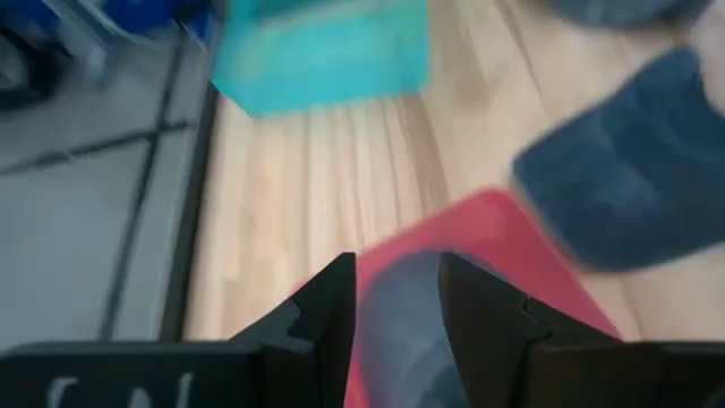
In the actual world, the point at (694, 238) is how far from the point at (182, 139), in cm? A rough figure will do. Leave out the unit.
196
what depth is the point at (639, 277) at
(Unit: cm) A rough figure will do. Leave out the unit.
28
What is the distance between the camera and the point at (109, 116), in cm? A rough figure will do. Leave out the unit.
208
What distance separates the point at (408, 203) from the point at (544, 43), in cm? A rough figure will do. Leave out the unit.
25
How far away does the point at (408, 203) sit from the point where this was shot, in cm? A rough figure will do. Leave out the unit.
37
How far does the point at (544, 43) lie from the point of view of this shot, in cm? A rough figure will do. Leave out the unit.
41
Order the point at (182, 139) and the point at (469, 194) by distance to the camera: which is closest?
point at (469, 194)
how far away is the point at (694, 238) from the camera in this shot
(Unit: cm) A rough figure will do. Leave out the unit.
27
